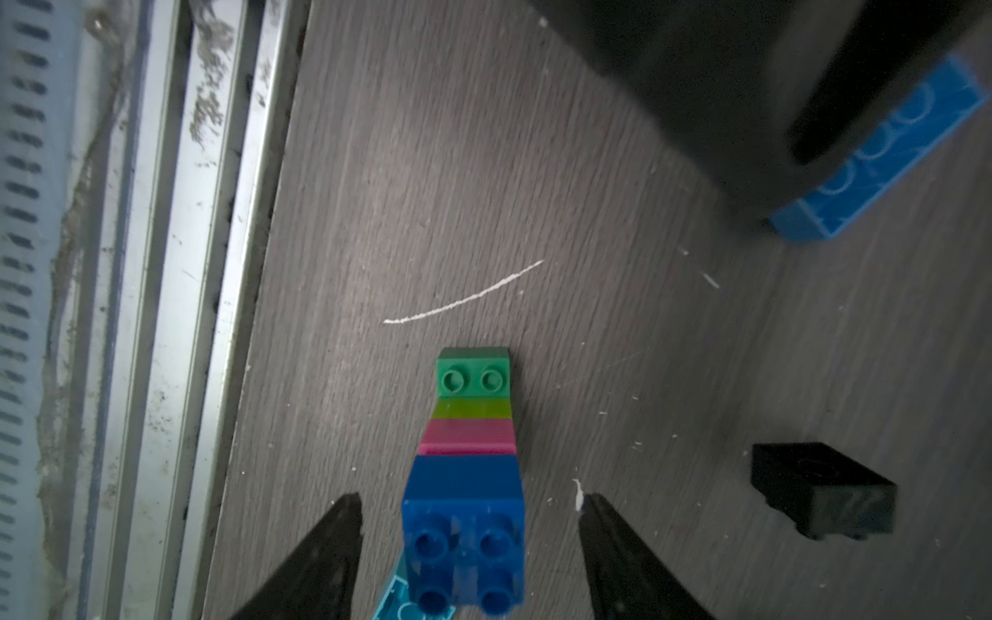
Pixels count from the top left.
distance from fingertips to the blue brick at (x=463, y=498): 0.3 in
